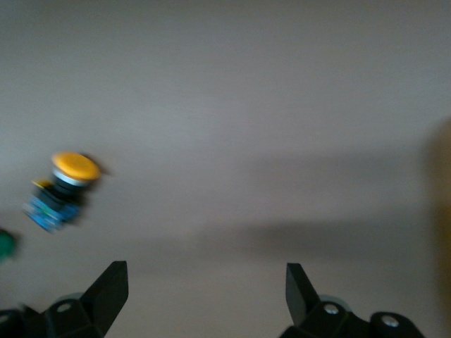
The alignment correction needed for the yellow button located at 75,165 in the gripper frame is 5.3 in left and 2.0 in up.
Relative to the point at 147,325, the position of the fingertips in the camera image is higher.
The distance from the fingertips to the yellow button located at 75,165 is 7.1 in.
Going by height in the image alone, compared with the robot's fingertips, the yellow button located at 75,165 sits higher.
